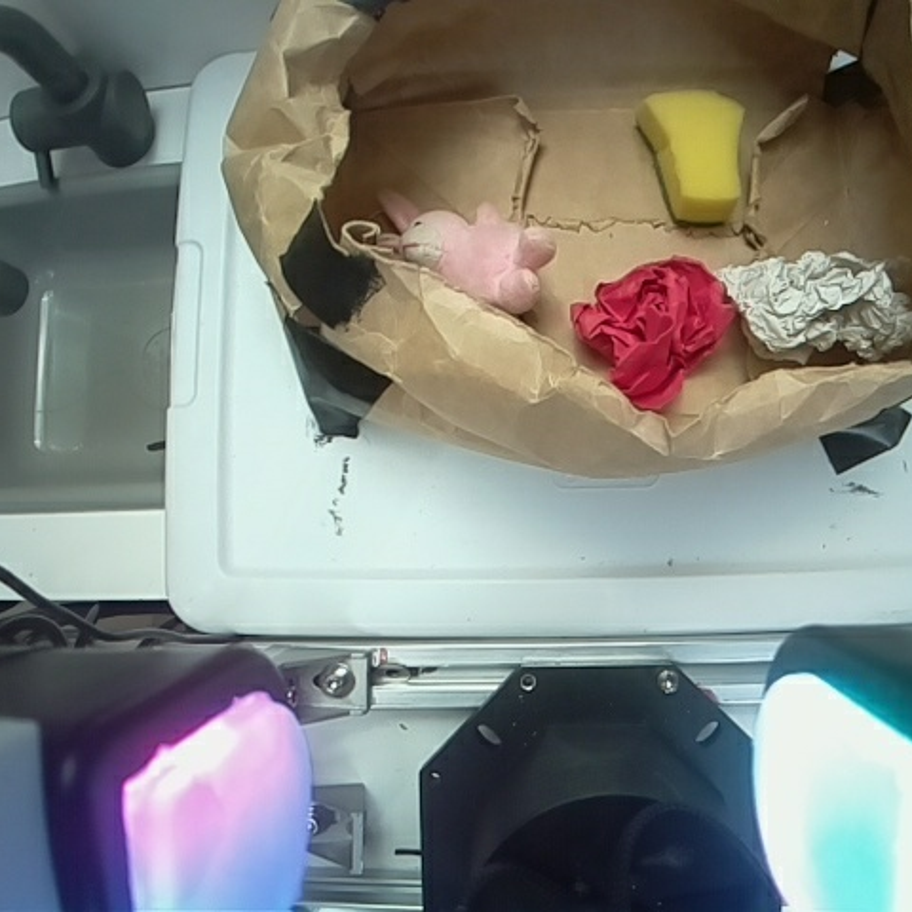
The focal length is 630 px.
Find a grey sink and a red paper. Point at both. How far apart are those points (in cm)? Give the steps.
Grey sink: pixel (46, 363), depth ≈ 31.9 cm
Red paper: pixel (654, 323), depth ≈ 24.0 cm
Gap in the image plane ≈ 30.2 cm
Depth gap = 31.9 - 24.0 = 7.9 cm
Distance = √(gap in the image plane² + depth gap²) = √(30.2² + 7.9²) = 31.2 cm
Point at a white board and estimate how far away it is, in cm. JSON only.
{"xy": [597, 542], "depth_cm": 28.1}
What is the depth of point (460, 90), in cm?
29.7
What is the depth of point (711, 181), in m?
0.263
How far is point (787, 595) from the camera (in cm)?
27.5
